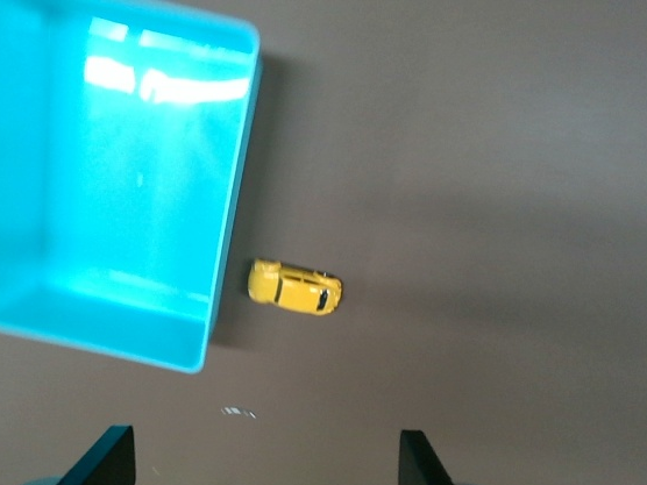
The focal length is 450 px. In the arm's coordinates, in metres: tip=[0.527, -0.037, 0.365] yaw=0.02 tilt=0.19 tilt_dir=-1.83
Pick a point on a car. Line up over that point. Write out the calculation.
Car: pixel (294, 290)
Going straight down, the gripper lands at: (302, 254)
Error right in the picture ≈ -0.008 m
Error up in the picture ≈ -0.035 m
Picture right, in the arm's axes = (cos(yaw), sin(yaw)) = (cos(0.02), sin(0.02)) = (1.000, 0.020)
Picture up, in the arm's axes = (-sin(yaw), cos(yaw)) = (-0.020, 1.000)
Move = error right × picture right + error up × picture up = -0.008 × (1.000, 0.020) + (-0.035) × (-0.020, 1.000) = (-0.007, -0.035) m
New position = tip + move = (0.527, -0.037) + (-0.007, -0.035) = (0.520, -0.072) m
Distance to move = √((-0.007)² + (-0.035)²) = 0.036 m
Lined up already (within 0.02 m)? 0.036 ≥ 0.02, so no
